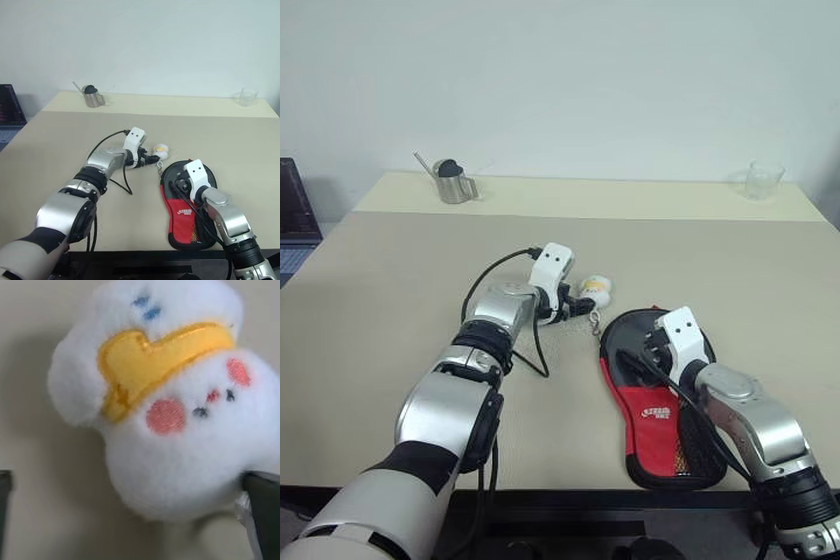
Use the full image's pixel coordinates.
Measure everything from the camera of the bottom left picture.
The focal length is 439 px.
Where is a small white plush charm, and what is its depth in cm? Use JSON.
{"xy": [176, 390], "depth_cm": 10.0}
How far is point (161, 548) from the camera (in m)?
0.117
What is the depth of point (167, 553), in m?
0.116
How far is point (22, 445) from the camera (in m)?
0.121
